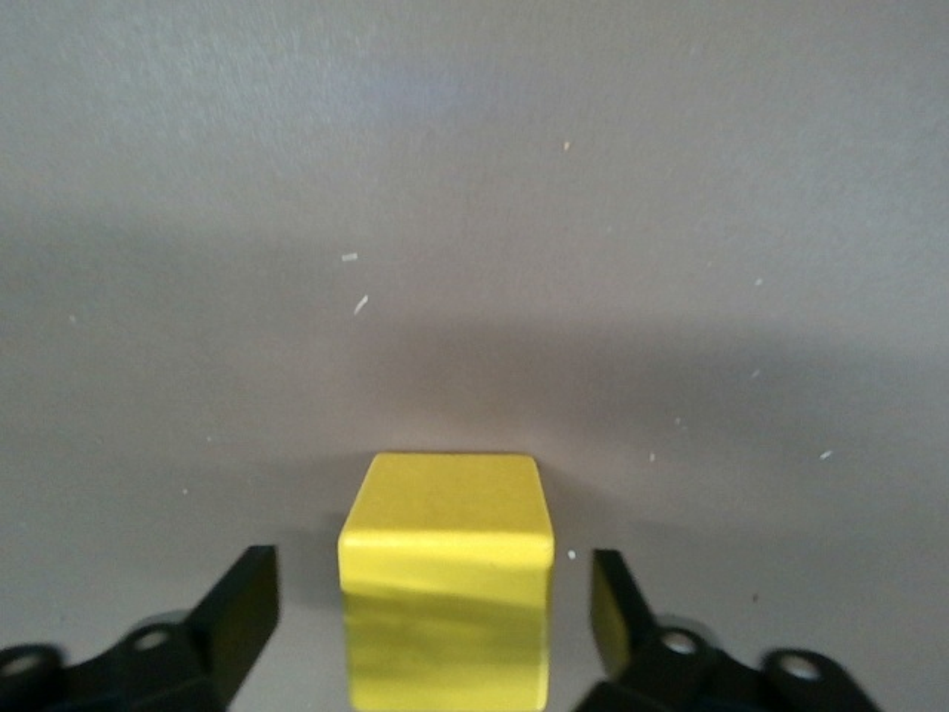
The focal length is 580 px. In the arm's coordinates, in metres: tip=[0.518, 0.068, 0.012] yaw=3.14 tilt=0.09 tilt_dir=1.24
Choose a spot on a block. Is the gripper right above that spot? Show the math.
Block: at (447, 540)
Going straight down, the gripper lands at: (440, 567)
Gap right in the picture ≈ 0.005 m
Gap up in the picture ≈ 0.024 m
Picture right, in the arm's axes = (cos(yaw), sin(yaw)) = (cos(3.14), sin(3.14)) = (-1.000, 0.002)
Picture up, in the arm's axes = (-sin(yaw), cos(yaw)) = (-0.002, -1.000)
Move = gap right · picture right + gap up · picture up = 0.005 · (-1.000, 0.002) + 0.024 · (-0.002, -1.000) = (-0.005, -0.024) m
Goal = tip + move = (0.518, 0.068) + (-0.005, -0.024) = (0.513, 0.044) m
Length of the move = √((-0.005)² + (-0.024)²) = 0.025 m
Lined up (within 0.02 m)? 0.025 ≥ 0.02, so no
